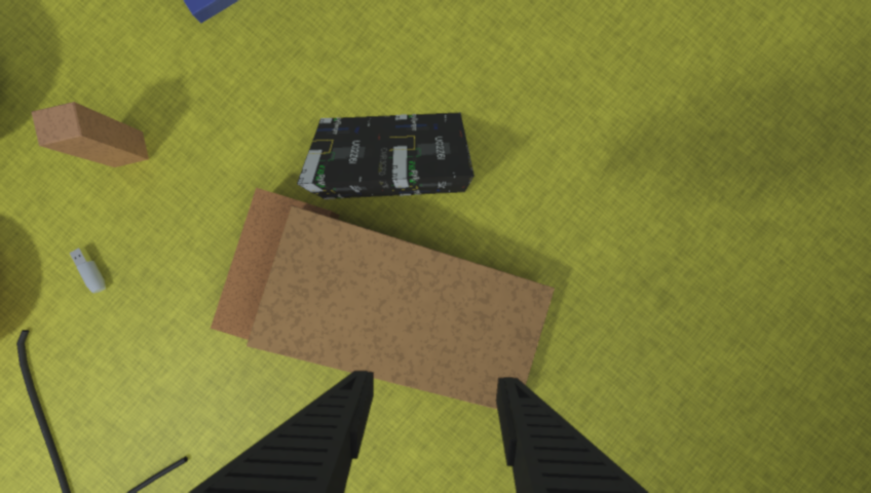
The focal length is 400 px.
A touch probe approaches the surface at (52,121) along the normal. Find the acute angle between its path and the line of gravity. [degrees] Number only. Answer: 0
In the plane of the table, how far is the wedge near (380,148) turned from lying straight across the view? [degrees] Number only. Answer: 3
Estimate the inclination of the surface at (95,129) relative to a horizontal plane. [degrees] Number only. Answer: 90
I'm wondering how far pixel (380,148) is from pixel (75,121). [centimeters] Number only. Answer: 19.3
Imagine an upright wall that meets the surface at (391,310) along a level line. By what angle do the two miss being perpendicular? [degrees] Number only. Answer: 9
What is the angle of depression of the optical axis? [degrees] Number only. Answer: 88
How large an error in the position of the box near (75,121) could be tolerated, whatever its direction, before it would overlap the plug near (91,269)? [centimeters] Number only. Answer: 6.7
